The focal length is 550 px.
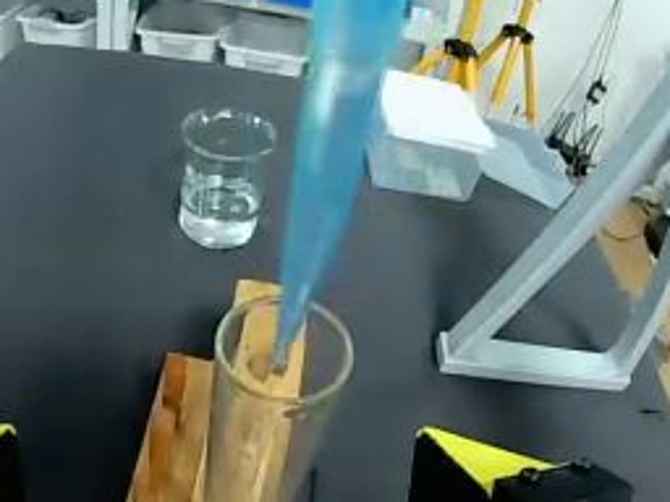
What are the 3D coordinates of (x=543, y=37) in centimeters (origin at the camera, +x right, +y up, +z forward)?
(95.9, 91.6, 220.4)

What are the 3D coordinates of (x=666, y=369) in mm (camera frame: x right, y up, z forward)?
(1159, -397, 1621)

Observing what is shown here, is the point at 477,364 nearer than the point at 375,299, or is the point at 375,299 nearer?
the point at 477,364

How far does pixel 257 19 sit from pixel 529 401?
188.7 centimetres

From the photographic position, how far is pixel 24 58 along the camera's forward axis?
1.845ft

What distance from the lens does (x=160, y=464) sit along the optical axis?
24.8cm

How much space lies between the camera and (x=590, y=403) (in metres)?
0.364

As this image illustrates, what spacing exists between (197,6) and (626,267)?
1.953 m

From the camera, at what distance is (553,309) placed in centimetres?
43.3

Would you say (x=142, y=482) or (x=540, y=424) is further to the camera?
(x=540, y=424)

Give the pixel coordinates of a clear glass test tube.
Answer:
[260, 445]

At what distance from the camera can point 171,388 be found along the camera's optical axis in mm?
283

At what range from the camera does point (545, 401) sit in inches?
14.05

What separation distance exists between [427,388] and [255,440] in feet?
0.888

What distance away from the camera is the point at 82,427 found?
0.263 m

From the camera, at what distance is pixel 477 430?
12.93 inches

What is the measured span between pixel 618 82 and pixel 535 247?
2522 millimetres

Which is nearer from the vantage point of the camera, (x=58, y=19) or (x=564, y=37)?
(x=58, y=19)
